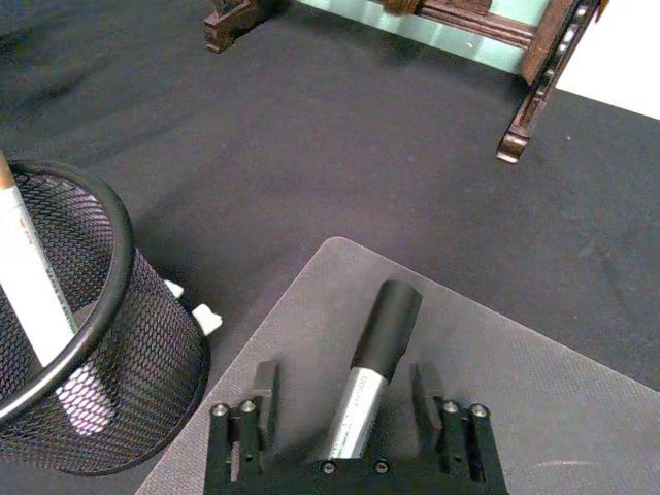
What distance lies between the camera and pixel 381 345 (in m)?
0.18

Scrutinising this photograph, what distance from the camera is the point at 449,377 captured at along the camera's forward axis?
0.607 ft

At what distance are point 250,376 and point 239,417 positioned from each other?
0.167 feet

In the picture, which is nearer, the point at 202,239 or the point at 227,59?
the point at 202,239

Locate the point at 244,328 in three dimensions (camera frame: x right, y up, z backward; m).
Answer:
(-0.041, -0.040, -0.201)

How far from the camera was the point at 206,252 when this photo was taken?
0.745ft

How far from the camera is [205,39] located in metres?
0.35

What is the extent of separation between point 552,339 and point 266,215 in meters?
0.17

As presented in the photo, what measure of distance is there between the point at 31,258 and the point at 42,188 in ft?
0.08

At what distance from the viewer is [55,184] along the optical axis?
0.433 ft

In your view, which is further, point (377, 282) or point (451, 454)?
point (377, 282)

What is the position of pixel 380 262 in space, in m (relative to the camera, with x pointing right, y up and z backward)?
(0.028, -0.008, -0.221)

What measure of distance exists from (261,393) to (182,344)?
0.04 m

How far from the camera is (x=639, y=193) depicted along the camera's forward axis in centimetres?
24.8

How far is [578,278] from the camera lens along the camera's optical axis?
21.5 centimetres

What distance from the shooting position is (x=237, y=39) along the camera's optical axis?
0.35 m

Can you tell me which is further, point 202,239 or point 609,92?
point 609,92
